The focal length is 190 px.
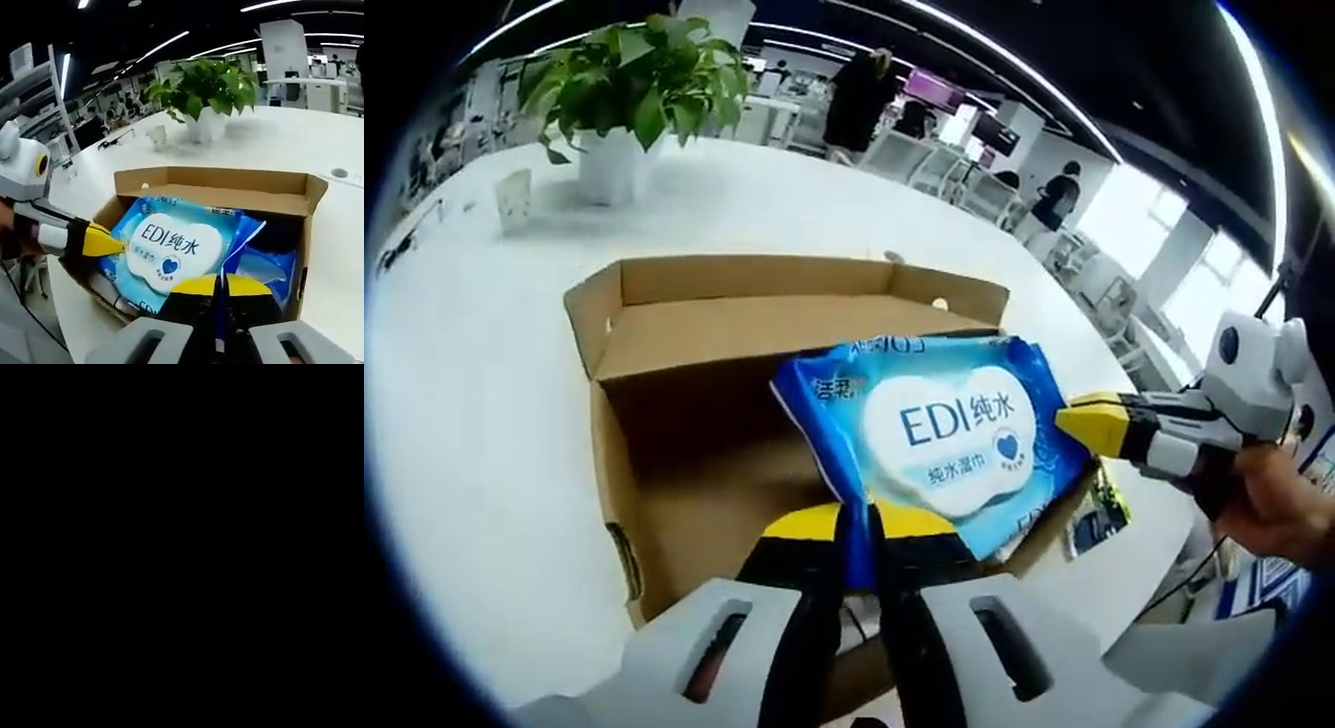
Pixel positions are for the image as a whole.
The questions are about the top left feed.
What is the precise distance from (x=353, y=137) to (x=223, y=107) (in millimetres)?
445

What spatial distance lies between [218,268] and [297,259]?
0.08 m

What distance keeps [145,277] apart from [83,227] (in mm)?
87

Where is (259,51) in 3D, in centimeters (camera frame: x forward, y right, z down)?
(429.4, 204.5, -392.6)

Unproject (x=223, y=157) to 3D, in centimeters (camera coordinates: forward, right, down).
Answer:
(52.3, 11.5, -7.1)

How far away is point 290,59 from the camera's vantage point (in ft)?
12.20

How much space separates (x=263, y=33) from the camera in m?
3.76

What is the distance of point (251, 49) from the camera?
439.2 centimetres

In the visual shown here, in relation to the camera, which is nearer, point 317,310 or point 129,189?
point 317,310

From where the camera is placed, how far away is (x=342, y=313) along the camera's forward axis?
0.367 feet

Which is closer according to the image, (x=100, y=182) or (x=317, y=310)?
(x=317, y=310)

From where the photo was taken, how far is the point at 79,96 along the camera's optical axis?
4.99 m

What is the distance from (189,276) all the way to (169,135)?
2.694 ft

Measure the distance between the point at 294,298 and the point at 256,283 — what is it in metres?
0.06

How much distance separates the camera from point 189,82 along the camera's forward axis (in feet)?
1.62

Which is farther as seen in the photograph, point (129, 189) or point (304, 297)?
point (129, 189)

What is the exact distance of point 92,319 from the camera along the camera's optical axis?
8.26 inches

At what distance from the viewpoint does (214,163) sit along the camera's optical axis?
0.50 metres

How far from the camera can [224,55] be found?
190.95 inches

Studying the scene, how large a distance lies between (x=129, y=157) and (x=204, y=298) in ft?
2.51

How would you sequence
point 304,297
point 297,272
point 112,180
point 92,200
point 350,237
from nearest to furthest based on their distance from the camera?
1. point 297,272
2. point 304,297
3. point 350,237
4. point 92,200
5. point 112,180

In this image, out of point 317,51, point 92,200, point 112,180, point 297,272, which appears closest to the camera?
point 297,272

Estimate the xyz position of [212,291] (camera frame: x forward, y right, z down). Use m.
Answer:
(0.084, 0.013, 0.056)
